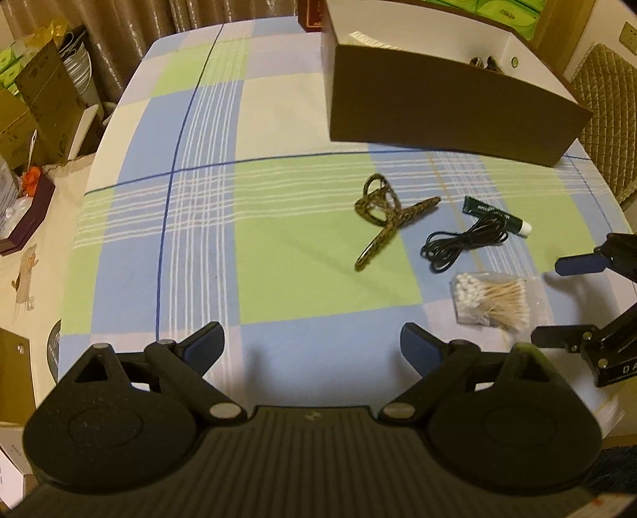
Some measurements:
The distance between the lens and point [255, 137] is 12.4 inches.
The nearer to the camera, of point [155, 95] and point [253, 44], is point [155, 95].
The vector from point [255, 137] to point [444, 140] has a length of 8.6 inches.
